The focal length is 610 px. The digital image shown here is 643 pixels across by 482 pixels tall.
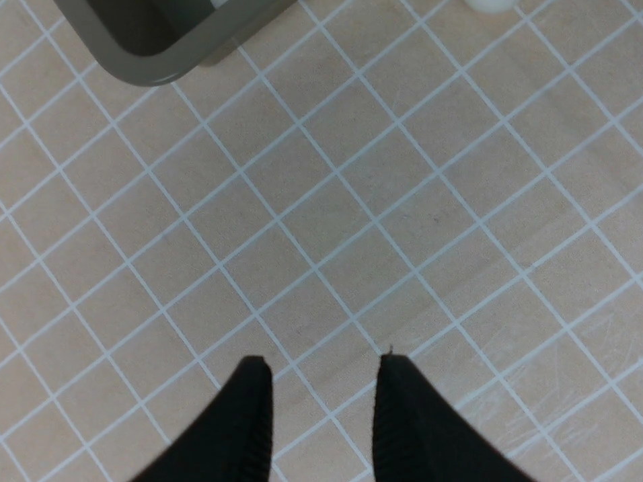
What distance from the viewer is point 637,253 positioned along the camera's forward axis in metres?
0.353

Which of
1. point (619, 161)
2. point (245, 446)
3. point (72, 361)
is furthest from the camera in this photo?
point (72, 361)

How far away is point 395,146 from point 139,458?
0.848ft

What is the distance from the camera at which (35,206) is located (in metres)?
0.406

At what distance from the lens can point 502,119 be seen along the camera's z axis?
366 mm

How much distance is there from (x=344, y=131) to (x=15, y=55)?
232mm

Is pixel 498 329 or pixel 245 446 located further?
pixel 498 329

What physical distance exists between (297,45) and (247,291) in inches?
6.26

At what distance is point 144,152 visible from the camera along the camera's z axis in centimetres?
39.7

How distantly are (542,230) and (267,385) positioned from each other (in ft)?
0.960

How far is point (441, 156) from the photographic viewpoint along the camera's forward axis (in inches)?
14.58

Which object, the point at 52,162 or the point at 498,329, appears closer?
the point at 498,329

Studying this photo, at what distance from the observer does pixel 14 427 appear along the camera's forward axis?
1.325 ft

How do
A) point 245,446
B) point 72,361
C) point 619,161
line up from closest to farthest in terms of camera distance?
point 245,446 < point 619,161 < point 72,361

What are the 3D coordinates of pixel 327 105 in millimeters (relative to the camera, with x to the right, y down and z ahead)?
(4, -85, 381)

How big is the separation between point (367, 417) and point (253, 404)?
292 millimetres

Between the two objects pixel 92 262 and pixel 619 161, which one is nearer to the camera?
pixel 619 161

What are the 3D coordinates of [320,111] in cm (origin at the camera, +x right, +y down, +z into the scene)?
(-0.1, -8.1, 38.2)

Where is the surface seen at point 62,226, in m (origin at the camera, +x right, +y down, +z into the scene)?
(-0.172, -0.009, 0.403)

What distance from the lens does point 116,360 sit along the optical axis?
0.395 m

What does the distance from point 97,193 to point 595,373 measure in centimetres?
32.9

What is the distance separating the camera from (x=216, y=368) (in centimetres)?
38.6

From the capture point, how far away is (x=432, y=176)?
1.216 ft
